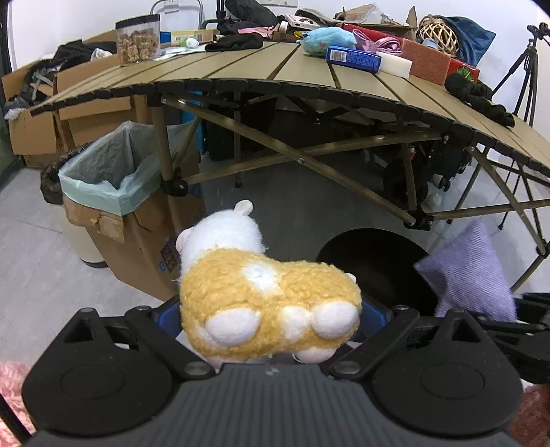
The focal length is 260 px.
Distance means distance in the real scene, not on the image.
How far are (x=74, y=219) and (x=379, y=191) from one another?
3.187 ft

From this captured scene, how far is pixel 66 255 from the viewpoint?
634 mm

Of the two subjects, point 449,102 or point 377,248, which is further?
point 377,248

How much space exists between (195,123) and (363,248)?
0.379m

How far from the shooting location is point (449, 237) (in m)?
0.779

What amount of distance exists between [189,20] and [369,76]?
1.218m

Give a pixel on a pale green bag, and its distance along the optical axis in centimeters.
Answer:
(113,171), 49.3 centimeters

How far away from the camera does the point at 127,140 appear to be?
0.511 metres

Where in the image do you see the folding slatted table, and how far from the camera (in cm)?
[275, 69], 22.9 cm

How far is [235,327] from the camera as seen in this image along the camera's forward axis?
0.092m

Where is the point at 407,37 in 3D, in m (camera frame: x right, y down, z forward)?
(0.458, -0.657, 0.599)

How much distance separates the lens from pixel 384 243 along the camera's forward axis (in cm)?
39.1

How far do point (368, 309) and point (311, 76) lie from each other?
209 millimetres

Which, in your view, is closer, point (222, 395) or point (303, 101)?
point (222, 395)

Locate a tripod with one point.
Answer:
(529,76)

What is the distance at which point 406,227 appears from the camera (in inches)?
14.17

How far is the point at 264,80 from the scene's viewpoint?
0.188 metres

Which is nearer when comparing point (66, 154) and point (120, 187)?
point (120, 187)

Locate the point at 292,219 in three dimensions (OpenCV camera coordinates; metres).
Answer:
(0.059, -0.033, 0.796)

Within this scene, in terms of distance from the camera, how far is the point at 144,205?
0.368 m
